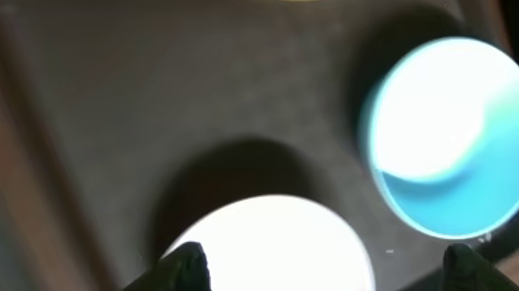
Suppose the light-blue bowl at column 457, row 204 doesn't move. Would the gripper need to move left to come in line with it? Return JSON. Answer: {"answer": false}
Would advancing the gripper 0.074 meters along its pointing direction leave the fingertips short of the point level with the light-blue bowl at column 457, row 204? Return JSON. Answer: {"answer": true}
